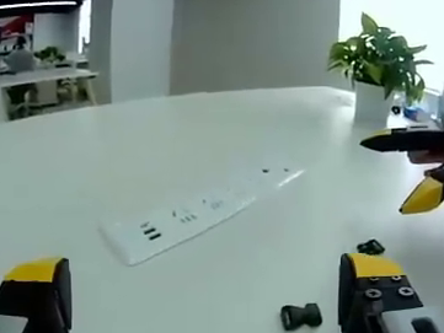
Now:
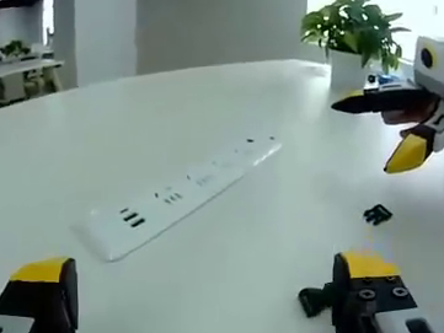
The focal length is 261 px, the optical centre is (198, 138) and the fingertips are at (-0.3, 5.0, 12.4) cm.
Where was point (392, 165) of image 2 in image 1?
[408, 206]
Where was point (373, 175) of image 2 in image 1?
[389, 214]
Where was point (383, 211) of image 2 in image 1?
[376, 246]
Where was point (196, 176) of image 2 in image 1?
[211, 200]
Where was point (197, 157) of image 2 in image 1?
[214, 183]
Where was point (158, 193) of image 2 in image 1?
[175, 212]
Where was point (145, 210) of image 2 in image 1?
[162, 226]
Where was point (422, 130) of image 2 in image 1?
[441, 173]
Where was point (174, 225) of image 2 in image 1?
[188, 240]
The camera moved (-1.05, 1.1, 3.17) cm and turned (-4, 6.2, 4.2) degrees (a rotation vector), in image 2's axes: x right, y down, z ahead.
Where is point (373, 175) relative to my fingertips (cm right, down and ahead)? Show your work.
In image 1: (389, 214)
Lens distortion: too large to triangulate
Estimated depth ~ 26.4 cm
Right of the camera ~ 21.3 cm
Down from the camera ~ 4.5 cm
Offset = (right, down, depth) - fingertips = (21.3, 4.5, 26.4) - (-0.3, 5.0, 12.4) = (21.6, -0.5, 14.0) cm
If I closed now, would that point be between the fingertips? no
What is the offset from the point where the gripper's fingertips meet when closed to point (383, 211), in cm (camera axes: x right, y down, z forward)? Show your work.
In image 1: (376, 246)
Lens distortion: too large to triangulate
Estimated depth ~ 19.6 cm
Right of the camera ~ 17.6 cm
Down from the camera ~ 7.0 cm
Offset = (right, down, depth) - fingertips = (17.6, 7.0, 19.6) - (-0.3, 5.0, 12.4) = (17.9, 2.0, 7.2) cm
If I closed now, would that point be between the fingertips? no
